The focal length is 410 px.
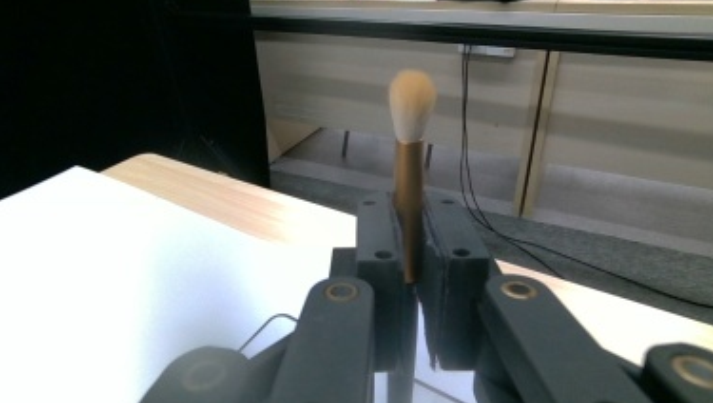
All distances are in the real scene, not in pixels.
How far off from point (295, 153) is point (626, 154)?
4.770 ft

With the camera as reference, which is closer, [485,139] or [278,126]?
[485,139]

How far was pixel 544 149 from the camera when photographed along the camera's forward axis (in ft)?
4.433

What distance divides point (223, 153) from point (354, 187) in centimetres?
56.0

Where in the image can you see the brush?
(409, 107)

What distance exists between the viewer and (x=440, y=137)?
1516 millimetres

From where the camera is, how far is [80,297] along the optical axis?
1.242 feet

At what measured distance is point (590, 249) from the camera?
1.362m

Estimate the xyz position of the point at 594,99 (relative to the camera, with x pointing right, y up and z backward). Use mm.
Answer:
(703, 301, -1194)

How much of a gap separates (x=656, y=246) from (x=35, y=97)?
6.489 feet

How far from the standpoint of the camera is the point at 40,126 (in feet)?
4.020

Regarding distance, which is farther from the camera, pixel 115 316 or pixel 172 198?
pixel 172 198

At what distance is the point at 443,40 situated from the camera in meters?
0.951

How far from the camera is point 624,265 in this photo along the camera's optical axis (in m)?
1.290

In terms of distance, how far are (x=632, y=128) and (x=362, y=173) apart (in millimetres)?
1072

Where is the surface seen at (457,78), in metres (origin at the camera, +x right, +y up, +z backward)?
(0.336, 0.409, -1.362)

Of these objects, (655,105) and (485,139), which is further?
(485,139)

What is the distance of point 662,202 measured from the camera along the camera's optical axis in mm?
1506
